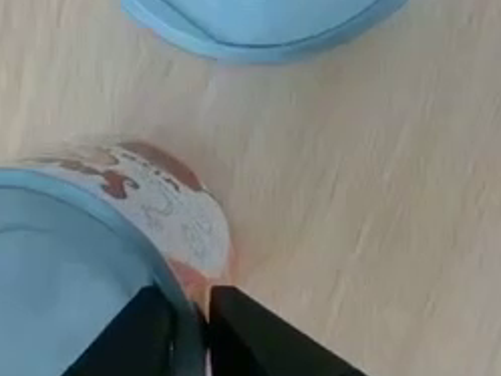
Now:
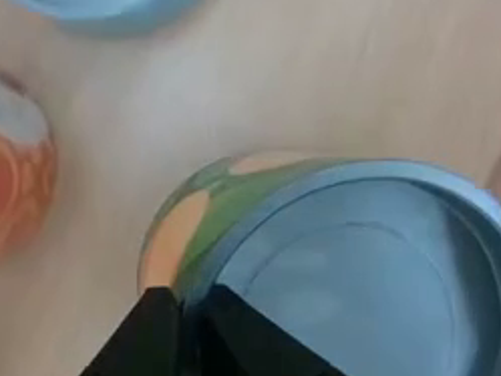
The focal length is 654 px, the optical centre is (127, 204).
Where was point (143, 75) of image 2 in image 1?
[330, 132]
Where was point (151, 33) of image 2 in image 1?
[336, 79]
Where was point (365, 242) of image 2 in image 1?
out of view
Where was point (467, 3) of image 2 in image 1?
out of view
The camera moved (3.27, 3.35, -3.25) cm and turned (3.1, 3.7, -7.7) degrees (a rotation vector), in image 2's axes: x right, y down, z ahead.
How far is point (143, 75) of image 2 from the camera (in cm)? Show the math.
Match in image 1: (330, 132)
Lens distortion: small
With the camera's turn undone = (330, 132) rotated by (-3.1, -3.7, 7.7) degrees = (289, 193)
Disparity in x = 289 - 143 = 146 px
Pixels from centre = 289 - 127 = 162 px
Depth = (focal length * move right - pixels from centre * move ahead) / disparity = (654 * 3.27 - 162 * (-3.25)) / 146 = (2138.58 - (-526.5)) / 146 = 2665.08 / 146 = 18.3 cm
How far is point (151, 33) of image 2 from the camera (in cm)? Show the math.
Match in image 1: (336, 79)
Lens distortion: small
With the camera's turn undone = (336, 79) rotated by (-3.1, -3.7, 7.7) degrees = (301, 143)
Disparity in x = 301 - 151 = 150 px
Pixels from centre = 301 - 127 = 174 px
Depth = (focal length * move right - pixels from centre * move ahead) / disparity = (654 * 3.27 - 174 * (-3.25)) / 150 = (2138.58 - (-565.5)) / 150 = 2704.08 / 150 = 18.0 cm
